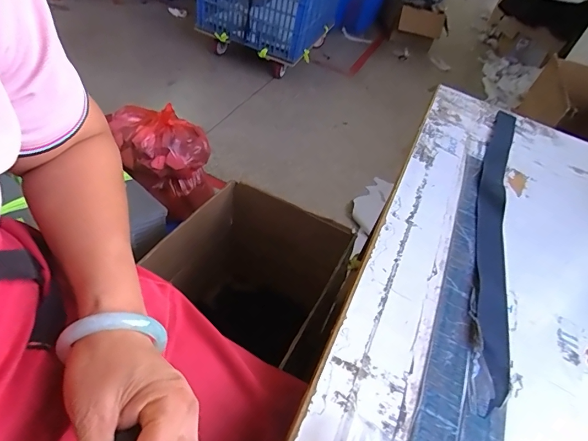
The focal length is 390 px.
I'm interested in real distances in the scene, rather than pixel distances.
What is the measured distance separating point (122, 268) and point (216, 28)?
195.4cm

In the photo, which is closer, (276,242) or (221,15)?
(276,242)

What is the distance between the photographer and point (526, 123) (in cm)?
79.0

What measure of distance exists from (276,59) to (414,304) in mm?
1814

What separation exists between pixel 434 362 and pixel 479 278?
0.457ft

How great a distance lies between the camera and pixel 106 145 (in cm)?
37.1

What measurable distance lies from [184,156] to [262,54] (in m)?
1.179

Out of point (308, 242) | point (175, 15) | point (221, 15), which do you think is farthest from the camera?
point (175, 15)

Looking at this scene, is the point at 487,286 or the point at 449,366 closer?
the point at 449,366

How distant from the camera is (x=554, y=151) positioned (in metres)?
0.718

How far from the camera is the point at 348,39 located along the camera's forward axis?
2647mm

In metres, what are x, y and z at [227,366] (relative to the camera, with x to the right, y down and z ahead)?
(-0.065, 0.144, 0.383)

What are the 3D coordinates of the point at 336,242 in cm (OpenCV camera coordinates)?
(10.4, 5.5, 96.0)

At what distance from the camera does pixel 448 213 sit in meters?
0.534

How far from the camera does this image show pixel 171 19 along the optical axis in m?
2.386

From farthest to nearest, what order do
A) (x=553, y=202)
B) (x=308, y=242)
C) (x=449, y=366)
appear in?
(x=308, y=242) > (x=553, y=202) > (x=449, y=366)

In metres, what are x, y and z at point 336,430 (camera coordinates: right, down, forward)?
(0.035, 0.173, 0.321)

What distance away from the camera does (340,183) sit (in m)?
1.737

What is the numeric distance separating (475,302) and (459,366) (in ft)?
0.278

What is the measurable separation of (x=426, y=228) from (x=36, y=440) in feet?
1.467

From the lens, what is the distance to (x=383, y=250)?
0.467 m

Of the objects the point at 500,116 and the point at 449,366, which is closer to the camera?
the point at 449,366

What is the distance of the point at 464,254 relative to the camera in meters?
0.488
